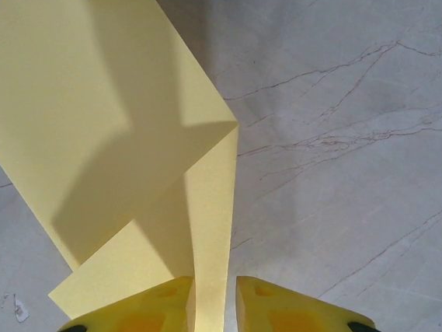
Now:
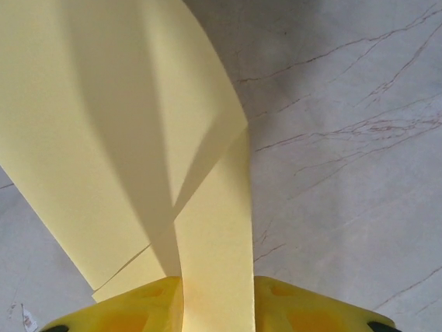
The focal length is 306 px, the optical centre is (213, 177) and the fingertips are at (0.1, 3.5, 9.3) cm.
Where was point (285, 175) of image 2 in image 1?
[253, 179]
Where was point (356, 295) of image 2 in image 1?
[310, 280]
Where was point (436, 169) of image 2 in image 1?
[372, 176]
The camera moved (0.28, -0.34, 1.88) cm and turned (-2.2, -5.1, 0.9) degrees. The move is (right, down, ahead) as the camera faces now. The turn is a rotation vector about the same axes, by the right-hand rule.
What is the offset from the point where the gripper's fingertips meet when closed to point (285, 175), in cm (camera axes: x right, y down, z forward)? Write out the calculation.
Match in image 1: (253, 179)
Lens distortion: small
With the camera's turn undone = (253, 179) rotated by (2.2, 5.1, -0.9) degrees = (281, 166)
Disparity in y = 166 - 175 = -9 px, too small to triangulate
Depth by eye ≈ 10.4 cm
Right of the camera = (x - centre x) * depth / focal length = (285 - 213) * 10.4 / 306 = 2.4 cm
Down from the camera = (y - centre y) * depth / focal length = (175 - 177) * 10.4 / 306 = -0.1 cm
From the fingertips = (right, down, depth) - fingertips = (2.4, -0.1, 10.4) - (0.1, 3.5, 9.3) = (2.3, -3.6, 1.1) cm
If I closed now, would that point be between the fingertips? no
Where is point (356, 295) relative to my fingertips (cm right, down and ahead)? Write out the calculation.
Match in image 1: (310, 280)
Lens distortion: small
With the camera's turn undone = (310, 280) rotated by (2.2, 5.1, -0.9) degrees = (341, 268)
Disparity in y = 268 - 295 = -27 px
Pixels from centre = 268 - 177 = 91 px
Depth = (focal length * move down - pixels from centre * move ahead) / disparity = (306 * (-0.34) - 91 * 1.88) / (-27) = (-104.04 - 171.08) / (-27) = -275.12 / (-27) = 10.2 cm
Right of the camera = (x - centre x) * depth / focal length = (356 - 213) * 10.2 / 306 = 4.8 cm
Down from the camera = (y - centre y) * depth / focal length = (295 - 177) * 10.2 / 306 = 3.9 cm
From the fingertips = (right, down, depth) - fingertips = (4.8, 3.9, 10.2) - (0.1, 3.5, 9.3) = (4.7, 0.4, 0.9) cm
If I closed now, would that point be between the fingertips? maybe
